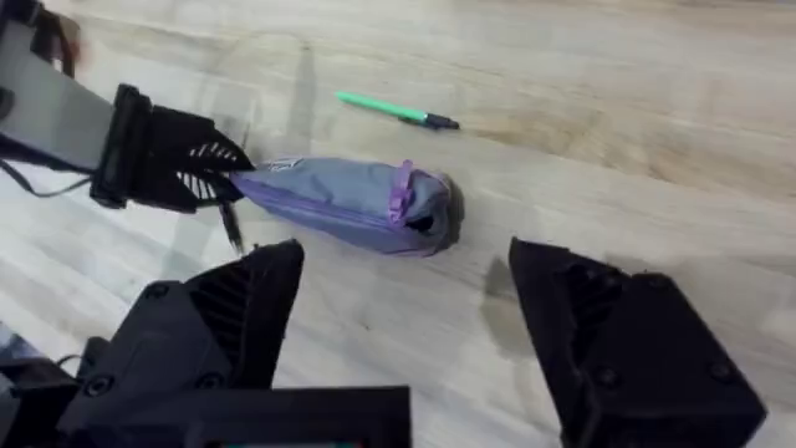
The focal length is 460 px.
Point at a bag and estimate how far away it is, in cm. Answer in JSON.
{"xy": [377, 204], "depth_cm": 37.5}
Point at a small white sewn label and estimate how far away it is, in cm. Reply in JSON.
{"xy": [282, 163], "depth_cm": 44.9}
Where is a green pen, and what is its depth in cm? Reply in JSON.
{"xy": [413, 116], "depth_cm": 45.3}
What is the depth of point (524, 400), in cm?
38.6
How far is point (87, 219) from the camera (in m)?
0.65
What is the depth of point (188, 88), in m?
0.60
